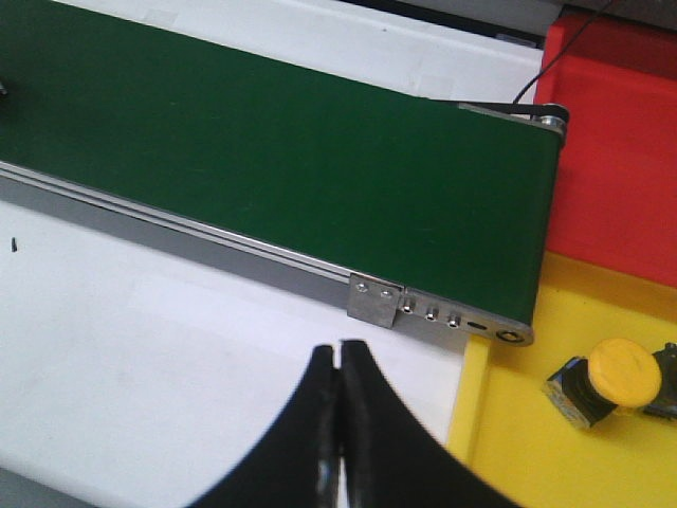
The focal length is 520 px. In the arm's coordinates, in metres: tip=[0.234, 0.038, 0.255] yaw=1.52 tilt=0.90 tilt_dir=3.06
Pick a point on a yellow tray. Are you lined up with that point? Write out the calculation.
Yellow tray: pixel (529, 456)
Where the gripper would land if it went straight down: (334, 495)
Error right in the image ≈ 0.124 m
Error up in the image ≈ 0.022 m
Image right, in the arm's axes = (cos(yaw), sin(yaw)) = (cos(1.52), sin(1.52)) = (0.051, 0.999)
Image up, in the arm's axes = (-sin(yaw), cos(yaw)) = (-0.999, 0.051)
Move = error right × image right + error up × image up = 0.124 × (0.051, 0.999) + 0.022 × (-0.999, 0.051) = (-0.016, 0.125) m
New position = tip + move = (0.234, 0.038) + (-0.016, 0.125) = (0.218, 0.163) m
Length of the move = √((-0.016)² + 0.125²) = 0.126 m
Lined up (within 0.02 m)? 0.126 ≥ 0.02, so no
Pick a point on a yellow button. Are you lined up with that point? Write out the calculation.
Yellow button: pixel (614, 383)
Where the gripper would land if it went straight down: (334, 495)
Error right in the image ≈ 0.150 m
Error up in the image ≈ 0.047 m
Image right, in the arm's axes = (cos(yaw), sin(yaw)) = (cos(1.52), sin(1.52)) = (0.051, 0.999)
Image up, in the arm's axes = (-sin(yaw), cos(yaw)) = (-0.999, 0.051)
Move = error right × image right + error up × image up = 0.150 × (0.051, 0.999) + 0.047 × (-0.999, 0.051) = (-0.039, 0.152) m
New position = tip + move = (0.234, 0.038) + (-0.039, 0.152) = (0.195, 0.190) m
Length of the move = √((-0.039)² + 0.152²) = 0.157 m
Lined up (within 0.02 m)? 0.157 ≥ 0.02, so no
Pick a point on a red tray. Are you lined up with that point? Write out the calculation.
Red tray: pixel (619, 147)
Where the gripper would land if it went straight down: (334, 495)
Error right in the image ≈ 0.248 m
Error up in the image ≈ 0.270 m
Image right, in the arm's axes = (cos(yaw), sin(yaw)) = (cos(1.52), sin(1.52)) = (0.051, 0.999)
Image up, in the arm's axes = (-sin(yaw), cos(yaw)) = (-0.999, 0.051)
Move = error right × image right + error up × image up = 0.248 × (0.051, 0.999) + 0.270 × (-0.999, 0.051) = (-0.257, 0.262) m
New position = tip + move = (0.234, 0.038) + (-0.257, 0.262) = (-0.023, 0.300) m
Length of the move = √((-0.257)² + 0.262²) = 0.367 m
Lined up (within 0.02 m)? 0.367 ≥ 0.02, so no
